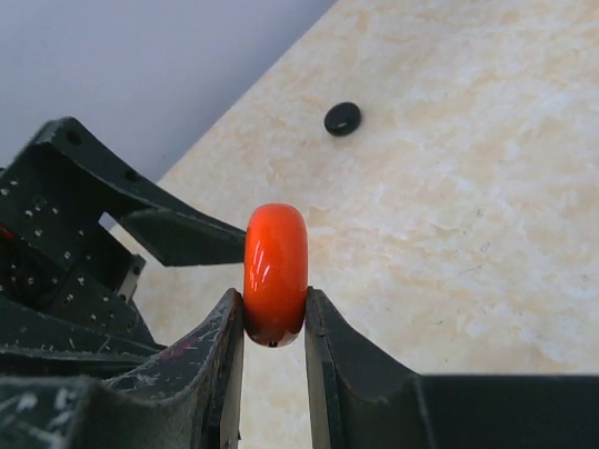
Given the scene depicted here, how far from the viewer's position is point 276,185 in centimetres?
57.6

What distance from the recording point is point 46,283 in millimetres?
196

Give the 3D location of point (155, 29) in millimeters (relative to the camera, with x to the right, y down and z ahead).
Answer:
(-223, -301, 672)

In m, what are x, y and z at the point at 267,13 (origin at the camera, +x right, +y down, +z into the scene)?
(-0.056, -0.366, 0.763)

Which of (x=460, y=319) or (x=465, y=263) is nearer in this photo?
(x=460, y=319)

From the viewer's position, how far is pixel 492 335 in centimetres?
34.6

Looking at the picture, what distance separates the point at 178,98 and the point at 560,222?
1.975 feet

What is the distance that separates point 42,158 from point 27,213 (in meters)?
0.028

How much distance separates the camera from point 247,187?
1.973 feet

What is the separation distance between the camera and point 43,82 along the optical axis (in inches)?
24.32

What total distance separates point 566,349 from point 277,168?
39.4 centimetres

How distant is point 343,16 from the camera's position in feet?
2.400

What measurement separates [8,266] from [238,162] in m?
0.472

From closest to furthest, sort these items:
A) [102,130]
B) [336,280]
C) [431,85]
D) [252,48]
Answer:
[336,280], [431,85], [102,130], [252,48]

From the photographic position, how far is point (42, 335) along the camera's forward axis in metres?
0.165

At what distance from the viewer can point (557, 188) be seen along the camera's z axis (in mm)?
389

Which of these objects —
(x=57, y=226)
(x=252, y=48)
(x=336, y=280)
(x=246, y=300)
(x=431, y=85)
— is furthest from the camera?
(x=252, y=48)

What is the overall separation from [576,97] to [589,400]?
0.490 m

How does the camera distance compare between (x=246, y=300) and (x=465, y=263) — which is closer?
(x=246, y=300)

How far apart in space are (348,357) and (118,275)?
0.180 m

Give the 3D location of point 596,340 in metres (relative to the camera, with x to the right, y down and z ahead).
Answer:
(0.213, 0.083, 0.311)

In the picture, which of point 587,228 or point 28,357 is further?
point 587,228

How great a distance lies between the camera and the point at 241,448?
0.393m
